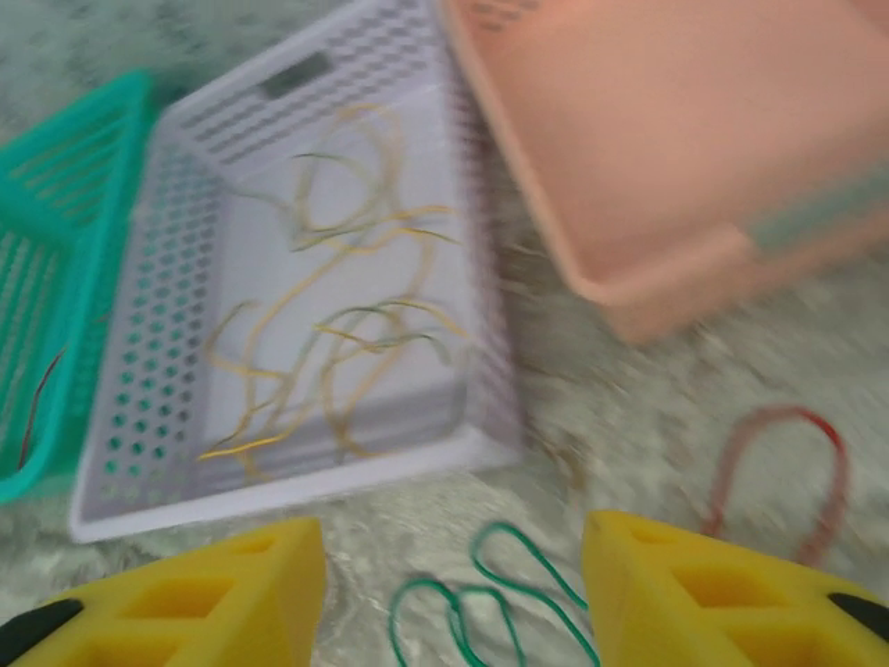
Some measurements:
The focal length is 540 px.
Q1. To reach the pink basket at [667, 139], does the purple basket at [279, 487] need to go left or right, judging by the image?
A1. Right.

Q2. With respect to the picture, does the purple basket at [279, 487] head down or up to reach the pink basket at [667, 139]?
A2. Up.

